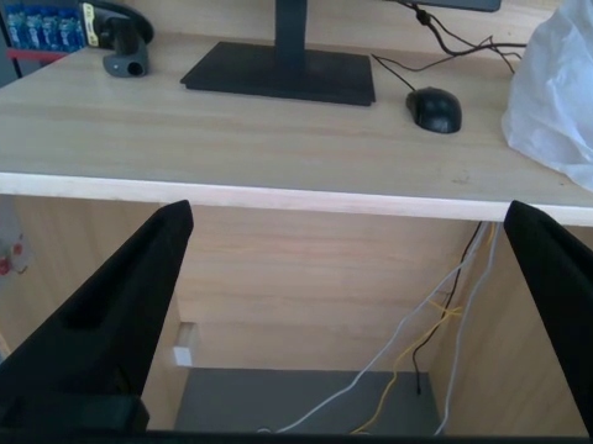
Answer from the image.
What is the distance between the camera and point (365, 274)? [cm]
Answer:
99.0 cm
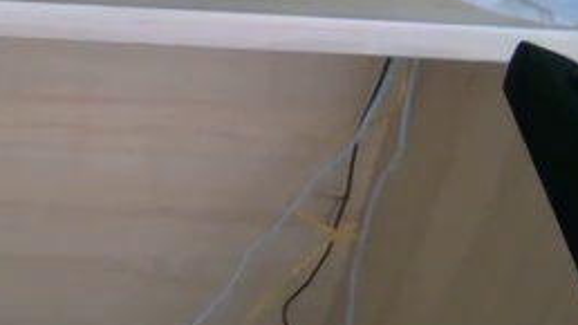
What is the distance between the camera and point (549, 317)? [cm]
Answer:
66.4 cm
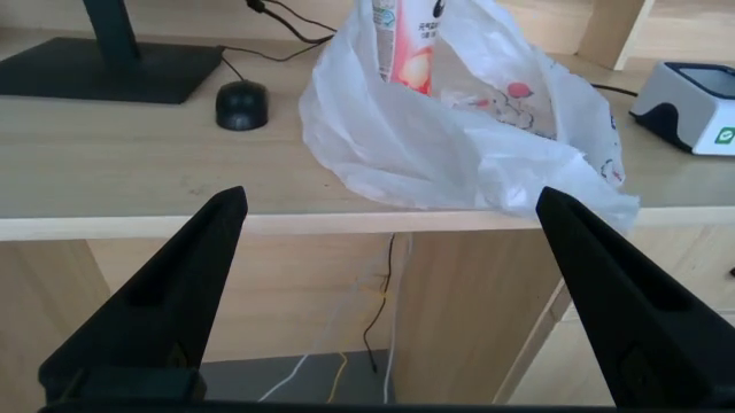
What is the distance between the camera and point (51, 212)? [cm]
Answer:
24.5 cm
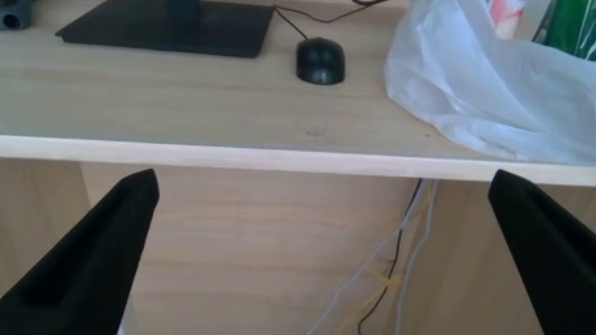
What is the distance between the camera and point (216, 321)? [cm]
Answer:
116.4 cm
